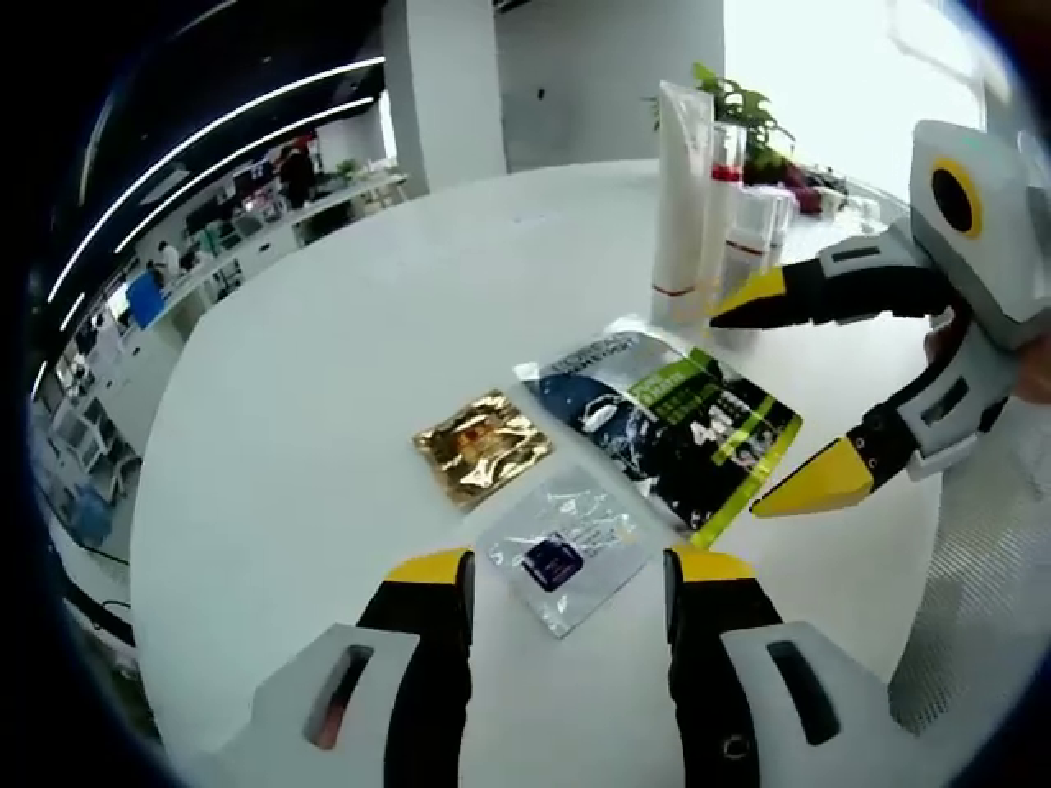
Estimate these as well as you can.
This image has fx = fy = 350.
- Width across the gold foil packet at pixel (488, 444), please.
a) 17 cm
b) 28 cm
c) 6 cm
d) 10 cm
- c) 6 cm
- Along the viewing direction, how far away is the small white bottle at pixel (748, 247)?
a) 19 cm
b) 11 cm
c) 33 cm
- a) 19 cm
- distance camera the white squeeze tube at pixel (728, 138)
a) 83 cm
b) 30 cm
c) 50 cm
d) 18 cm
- d) 18 cm
